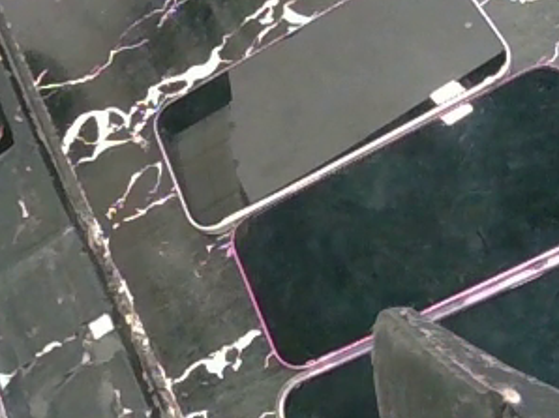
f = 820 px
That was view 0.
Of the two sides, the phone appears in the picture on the right.
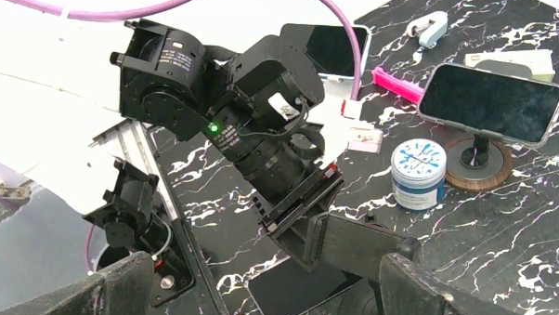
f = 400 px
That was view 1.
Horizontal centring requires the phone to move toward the left.
